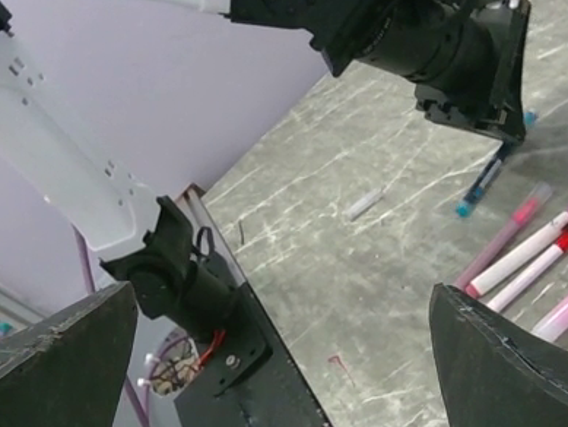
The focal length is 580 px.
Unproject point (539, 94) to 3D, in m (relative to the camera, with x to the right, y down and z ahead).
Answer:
(0.233, -0.109, 0.517)

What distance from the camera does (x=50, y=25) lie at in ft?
2.316

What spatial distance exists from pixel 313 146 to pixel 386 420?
0.385m

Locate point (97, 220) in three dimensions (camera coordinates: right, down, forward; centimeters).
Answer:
(-15.6, 0.6, 48.3)

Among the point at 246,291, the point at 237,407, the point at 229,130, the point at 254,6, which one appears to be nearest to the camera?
the point at 254,6

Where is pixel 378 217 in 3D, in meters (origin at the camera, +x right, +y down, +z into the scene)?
(0.092, 0.004, 0.555)

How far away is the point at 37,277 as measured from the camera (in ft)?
2.684

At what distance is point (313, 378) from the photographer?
0.482m

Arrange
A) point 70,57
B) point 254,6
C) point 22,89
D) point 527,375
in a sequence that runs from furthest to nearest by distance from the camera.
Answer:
point 70,57 → point 22,89 → point 254,6 → point 527,375

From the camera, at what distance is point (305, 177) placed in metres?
0.684

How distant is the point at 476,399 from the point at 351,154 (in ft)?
1.826

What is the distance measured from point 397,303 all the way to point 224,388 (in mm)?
184

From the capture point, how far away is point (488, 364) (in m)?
0.100

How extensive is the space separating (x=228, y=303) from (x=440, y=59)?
1.079ft

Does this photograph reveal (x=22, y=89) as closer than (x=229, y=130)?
Yes

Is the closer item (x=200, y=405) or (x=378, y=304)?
(x=378, y=304)

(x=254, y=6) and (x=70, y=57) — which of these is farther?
(x=70, y=57)

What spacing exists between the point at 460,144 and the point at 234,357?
0.968 feet

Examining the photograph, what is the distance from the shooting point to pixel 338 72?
36.7 cm

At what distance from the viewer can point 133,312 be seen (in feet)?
0.491

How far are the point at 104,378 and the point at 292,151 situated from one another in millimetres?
630

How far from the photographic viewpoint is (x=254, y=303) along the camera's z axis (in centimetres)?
59.2

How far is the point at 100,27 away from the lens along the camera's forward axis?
2.382ft
